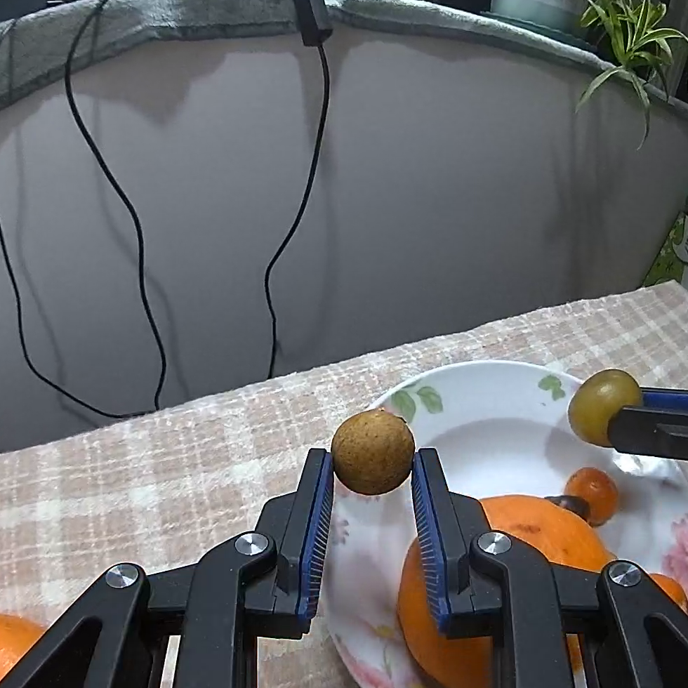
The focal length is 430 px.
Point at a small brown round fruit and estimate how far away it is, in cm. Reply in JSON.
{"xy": [371, 446], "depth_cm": 11.6}
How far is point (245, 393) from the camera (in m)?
0.21
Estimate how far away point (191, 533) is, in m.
0.15
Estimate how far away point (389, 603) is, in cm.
13.1
